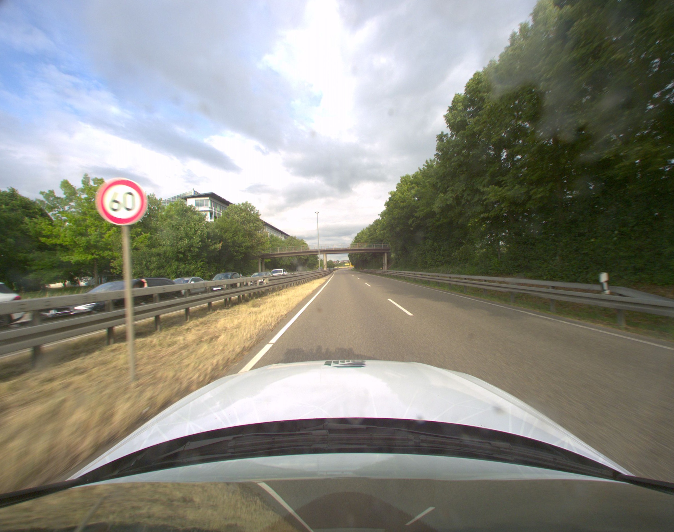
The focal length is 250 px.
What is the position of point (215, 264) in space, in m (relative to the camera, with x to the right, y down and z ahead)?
(-19.36, 0.01, 38.79)

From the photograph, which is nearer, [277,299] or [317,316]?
[317,316]

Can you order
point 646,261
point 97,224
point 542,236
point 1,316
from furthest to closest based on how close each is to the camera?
point 97,224 > point 542,236 > point 646,261 > point 1,316

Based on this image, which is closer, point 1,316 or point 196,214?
point 1,316

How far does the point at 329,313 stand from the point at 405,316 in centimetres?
244

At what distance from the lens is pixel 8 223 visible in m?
27.0

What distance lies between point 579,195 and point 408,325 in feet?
36.1

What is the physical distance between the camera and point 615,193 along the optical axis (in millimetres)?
9669

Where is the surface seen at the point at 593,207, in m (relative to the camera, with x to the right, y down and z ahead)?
(10.64, -2.36, 10.66)

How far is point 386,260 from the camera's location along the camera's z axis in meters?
57.2

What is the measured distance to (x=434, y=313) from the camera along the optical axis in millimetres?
8000

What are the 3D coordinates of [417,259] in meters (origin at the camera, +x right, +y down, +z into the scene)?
(10.83, -0.70, 36.16)

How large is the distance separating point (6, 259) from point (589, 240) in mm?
47894

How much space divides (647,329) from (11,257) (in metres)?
45.6

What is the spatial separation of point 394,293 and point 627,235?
31.1ft

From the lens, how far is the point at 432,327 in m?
6.17

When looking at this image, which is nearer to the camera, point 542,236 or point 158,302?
point 158,302

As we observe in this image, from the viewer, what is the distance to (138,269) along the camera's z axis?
25154mm

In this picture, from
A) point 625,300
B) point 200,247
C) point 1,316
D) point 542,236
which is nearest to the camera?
point 1,316

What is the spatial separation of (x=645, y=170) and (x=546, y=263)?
261 inches

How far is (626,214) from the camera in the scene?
9039mm

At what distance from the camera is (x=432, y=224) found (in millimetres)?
28599

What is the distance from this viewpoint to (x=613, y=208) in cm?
958
